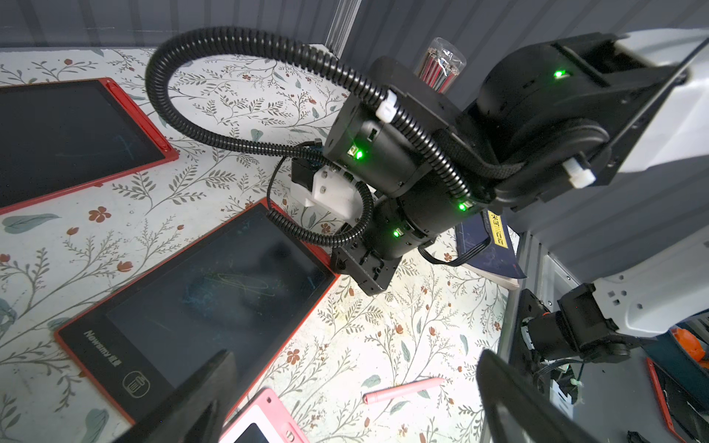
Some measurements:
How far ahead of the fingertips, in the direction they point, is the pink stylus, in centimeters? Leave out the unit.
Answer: 11.4
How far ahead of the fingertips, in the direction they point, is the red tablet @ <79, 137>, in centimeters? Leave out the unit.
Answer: 22.1
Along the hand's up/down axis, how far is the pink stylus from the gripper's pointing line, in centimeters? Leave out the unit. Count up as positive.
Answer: -21.0
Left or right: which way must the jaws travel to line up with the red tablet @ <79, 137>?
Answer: left
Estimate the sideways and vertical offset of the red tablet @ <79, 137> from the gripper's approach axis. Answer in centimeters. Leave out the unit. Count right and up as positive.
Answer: (-30.3, 4.1)
